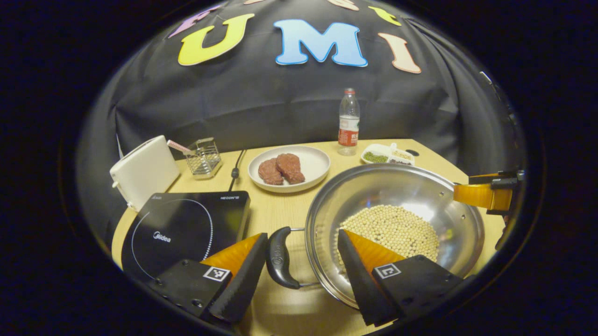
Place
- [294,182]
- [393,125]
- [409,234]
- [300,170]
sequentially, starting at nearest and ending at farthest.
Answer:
[409,234] → [294,182] → [300,170] → [393,125]

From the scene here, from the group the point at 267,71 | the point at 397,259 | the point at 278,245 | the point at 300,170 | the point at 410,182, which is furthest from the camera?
the point at 267,71

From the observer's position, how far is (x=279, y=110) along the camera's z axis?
1.669 ft

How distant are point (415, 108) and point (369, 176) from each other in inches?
24.63

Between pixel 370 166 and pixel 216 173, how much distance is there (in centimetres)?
42.9

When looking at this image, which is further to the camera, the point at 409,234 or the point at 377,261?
the point at 409,234

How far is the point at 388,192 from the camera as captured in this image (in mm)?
247

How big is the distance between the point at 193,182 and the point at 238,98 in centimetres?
37.3

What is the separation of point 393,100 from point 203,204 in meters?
0.767

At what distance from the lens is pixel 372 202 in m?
0.247

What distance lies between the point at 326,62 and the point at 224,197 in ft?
1.974

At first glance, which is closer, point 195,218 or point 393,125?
point 195,218

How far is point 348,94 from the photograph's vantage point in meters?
0.366

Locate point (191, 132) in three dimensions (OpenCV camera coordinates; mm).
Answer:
(-449, -183, 491)

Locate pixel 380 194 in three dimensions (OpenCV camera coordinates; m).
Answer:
(0.156, 0.050, 0.249)

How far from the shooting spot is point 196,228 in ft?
0.556

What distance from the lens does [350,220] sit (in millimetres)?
222

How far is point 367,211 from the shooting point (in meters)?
0.236

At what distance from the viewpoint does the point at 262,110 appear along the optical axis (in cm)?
50.1

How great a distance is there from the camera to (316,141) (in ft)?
1.924

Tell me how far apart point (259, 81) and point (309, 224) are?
0.543m

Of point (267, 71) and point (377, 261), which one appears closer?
point (377, 261)

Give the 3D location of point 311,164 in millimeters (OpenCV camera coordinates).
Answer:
(36, -23, 413)
